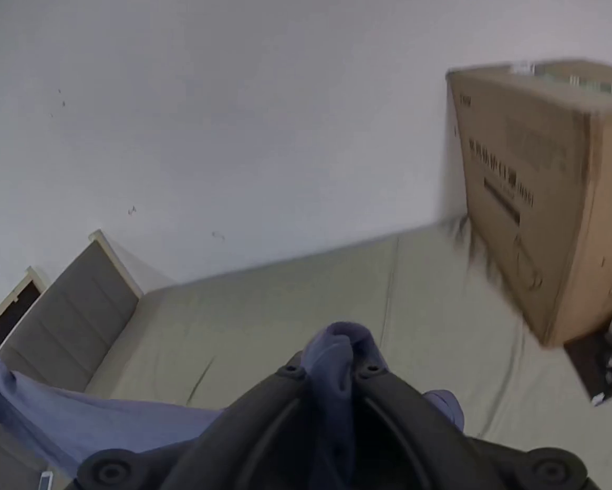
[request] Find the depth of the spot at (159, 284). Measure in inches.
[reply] 53.3 inches.
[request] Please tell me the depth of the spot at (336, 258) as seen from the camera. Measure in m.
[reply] 1.067 meters.
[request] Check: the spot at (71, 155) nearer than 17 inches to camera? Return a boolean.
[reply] False
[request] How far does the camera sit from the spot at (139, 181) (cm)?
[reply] 106.1 centimeters.
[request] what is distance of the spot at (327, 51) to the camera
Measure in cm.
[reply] 76.0 centimeters.
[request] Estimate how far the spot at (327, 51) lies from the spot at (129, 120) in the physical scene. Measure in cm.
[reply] 74.7 centimeters.
